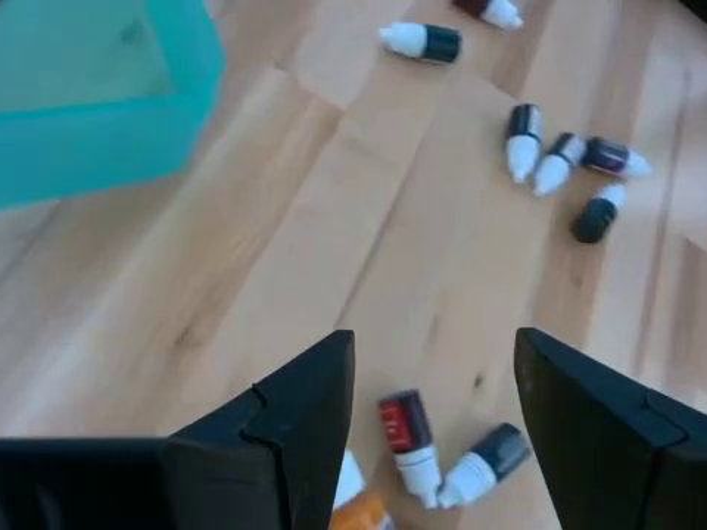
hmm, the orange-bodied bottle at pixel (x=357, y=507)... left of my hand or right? Left
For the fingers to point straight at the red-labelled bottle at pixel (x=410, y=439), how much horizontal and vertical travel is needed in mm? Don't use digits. Left: four millimetres and down: seventy-nine millimetres
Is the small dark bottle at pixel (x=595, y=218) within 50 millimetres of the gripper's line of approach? No
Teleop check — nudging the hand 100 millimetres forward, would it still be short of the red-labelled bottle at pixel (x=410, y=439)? No
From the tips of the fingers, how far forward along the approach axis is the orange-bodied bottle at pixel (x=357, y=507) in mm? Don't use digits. Thirty-four millimetres
